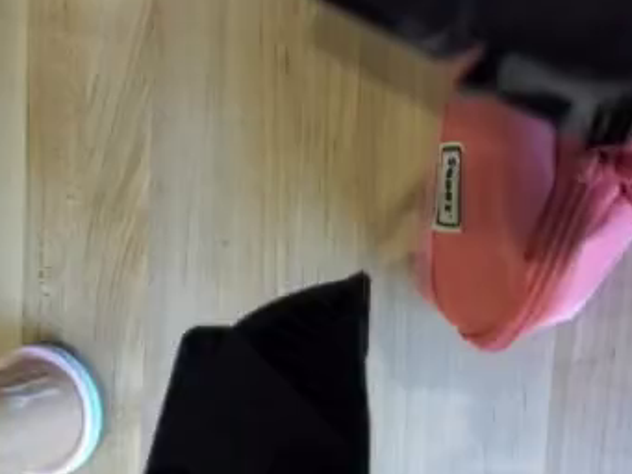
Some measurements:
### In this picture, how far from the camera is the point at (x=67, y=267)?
Close to 0.420 meters.

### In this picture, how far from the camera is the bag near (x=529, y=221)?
Close to 0.230 meters.

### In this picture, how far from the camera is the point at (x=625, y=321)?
Close to 0.296 meters.

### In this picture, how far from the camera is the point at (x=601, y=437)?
Close to 0.300 meters.

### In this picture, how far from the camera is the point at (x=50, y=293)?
Close to 0.425 meters.

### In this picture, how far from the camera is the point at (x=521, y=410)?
Close to 0.315 meters.

